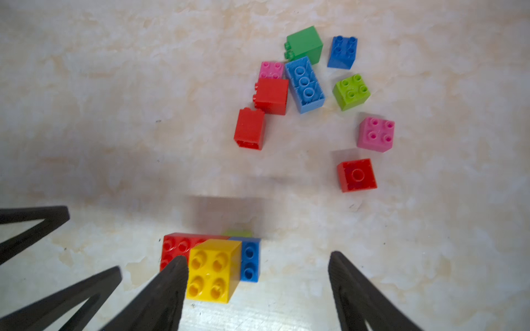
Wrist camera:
Question: In the camera view, which way is the pink brick near (376,129) from the yellow brick near (214,264): left or right? Return JSON.
Answer: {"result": "right"}

Question: The yellow brick near (214,264) is where the blue brick near (304,86) needs to go. Does it have to move closer to the camera or farther from the camera? Return JSON.
Answer: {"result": "closer"}

Question: in the frame, does the blue brick near (304,86) sit left or right of the yellow brick near (214,264)? Return JSON.
Answer: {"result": "right"}

Question: Is a 0.2 m forward movement of the gripper going to undershoot the pink brick near (376,129) with the fingertips? Return JSON.
Answer: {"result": false}

Question: The lime brick near (350,90) doesn't move. Which way, right or left, does the yellow brick near (214,264) need to travel in the image to reach it? Return JSON.
Answer: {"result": "right"}

Question: So to get the lime brick near (350,90) to the yellow brick near (214,264), are we moving it closer to the camera or farther from the camera? Return JSON.
Answer: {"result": "closer"}

Question: Down or up in the image: which way moves the gripper toward the pink brick near (376,129)? Return JSON.
Answer: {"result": "up"}

